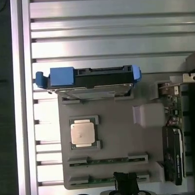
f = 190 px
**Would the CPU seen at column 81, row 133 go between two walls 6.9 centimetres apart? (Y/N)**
Y

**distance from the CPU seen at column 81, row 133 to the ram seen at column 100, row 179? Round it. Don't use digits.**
Nine centimetres

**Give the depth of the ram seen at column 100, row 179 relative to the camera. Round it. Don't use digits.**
Thirty-six centimetres

